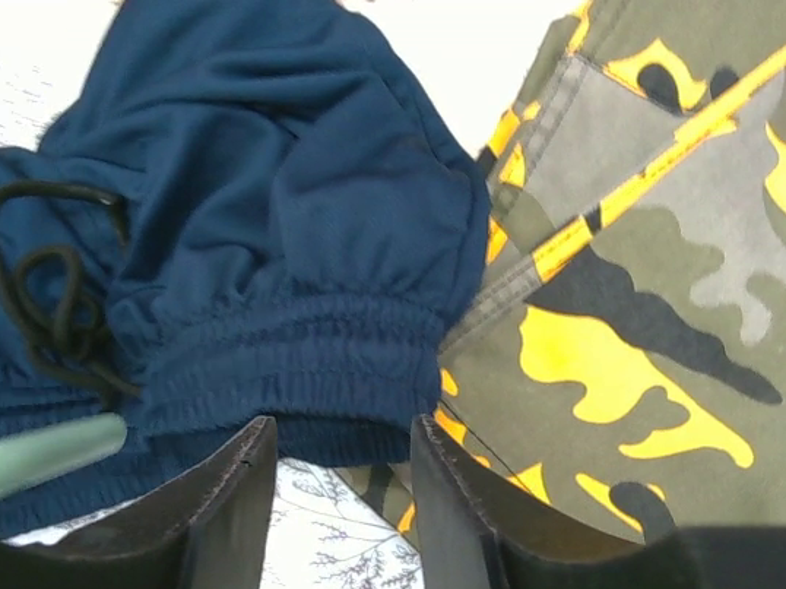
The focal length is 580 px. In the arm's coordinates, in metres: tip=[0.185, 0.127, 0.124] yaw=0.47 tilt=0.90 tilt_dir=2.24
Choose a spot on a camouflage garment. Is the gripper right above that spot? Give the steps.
Camouflage garment: at (628, 361)
Where the gripper would land: (374, 416)
Gap right in the image ≈ 0.086 m
Gap up in the image ≈ 0.018 m
Image right, in the arm's axes = (cos(yaw), sin(yaw)) = (cos(0.47), sin(0.47)) = (0.892, 0.453)
Image up, in the arm's axes = (-sin(yaw), cos(yaw)) = (-0.453, 0.892)
Move = gap right * image right + gap up * image up = 0.086 * (0.892, 0.453) + 0.018 * (-0.453, 0.892) = (0.069, 0.055) m
Goal = tip + move = (0.185, 0.127) + (0.069, 0.055) = (0.254, 0.182) m
Distance to move = sqrt(0.069^2 + 0.055^2) = 0.088 m
Lined up (within 0.02 m)? 0.088 >= 0.02, so no
